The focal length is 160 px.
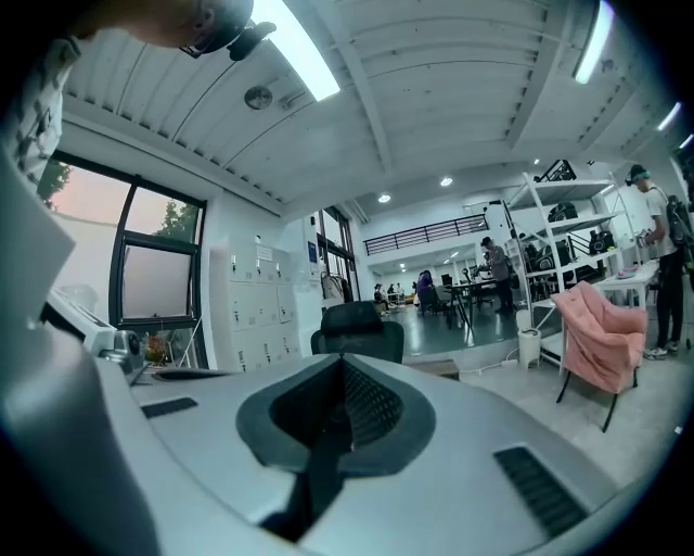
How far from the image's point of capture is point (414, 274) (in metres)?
5.430

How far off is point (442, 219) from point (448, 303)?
3205 millimetres

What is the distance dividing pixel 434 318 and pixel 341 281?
7.846 feet

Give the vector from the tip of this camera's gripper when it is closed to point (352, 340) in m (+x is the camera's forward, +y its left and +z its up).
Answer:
(0.748, -0.050, -0.296)

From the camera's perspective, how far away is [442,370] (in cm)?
144.0

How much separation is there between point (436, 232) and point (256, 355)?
218.42 inches

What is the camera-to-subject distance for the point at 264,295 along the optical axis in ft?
5.329

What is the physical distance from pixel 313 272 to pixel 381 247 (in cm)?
282.4

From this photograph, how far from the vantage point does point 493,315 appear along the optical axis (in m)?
2.468

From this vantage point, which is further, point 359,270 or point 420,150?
point 359,270

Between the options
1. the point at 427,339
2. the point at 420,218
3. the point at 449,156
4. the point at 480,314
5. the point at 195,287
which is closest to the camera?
the point at 195,287

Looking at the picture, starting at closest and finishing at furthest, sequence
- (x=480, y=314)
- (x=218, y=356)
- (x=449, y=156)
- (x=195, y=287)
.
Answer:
1. (x=218, y=356)
2. (x=195, y=287)
3. (x=449, y=156)
4. (x=480, y=314)

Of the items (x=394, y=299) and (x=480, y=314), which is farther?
(x=394, y=299)

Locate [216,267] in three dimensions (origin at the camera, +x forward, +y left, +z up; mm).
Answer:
(1396, 1281, 82)

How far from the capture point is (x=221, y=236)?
1.669m

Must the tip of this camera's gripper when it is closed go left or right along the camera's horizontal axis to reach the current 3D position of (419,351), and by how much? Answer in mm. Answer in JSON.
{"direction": "right", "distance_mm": 975}

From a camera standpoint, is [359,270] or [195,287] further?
[359,270]

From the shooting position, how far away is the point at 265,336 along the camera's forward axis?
152.4 centimetres

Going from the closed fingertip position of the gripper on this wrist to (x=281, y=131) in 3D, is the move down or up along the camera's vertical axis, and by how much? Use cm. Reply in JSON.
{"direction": "up", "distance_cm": 157.1}

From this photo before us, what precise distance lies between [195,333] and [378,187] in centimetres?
303.1

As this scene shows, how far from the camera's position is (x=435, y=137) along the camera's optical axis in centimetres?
156.1

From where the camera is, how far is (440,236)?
4.755 meters

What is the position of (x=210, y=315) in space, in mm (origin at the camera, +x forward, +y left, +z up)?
(1391, 1375, -406)

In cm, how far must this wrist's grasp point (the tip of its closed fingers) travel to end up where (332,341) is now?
84.0

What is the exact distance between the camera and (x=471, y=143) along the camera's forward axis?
5.129 feet

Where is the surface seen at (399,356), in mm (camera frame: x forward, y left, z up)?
(747, -271, -401)

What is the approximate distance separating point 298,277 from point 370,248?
3.210 meters
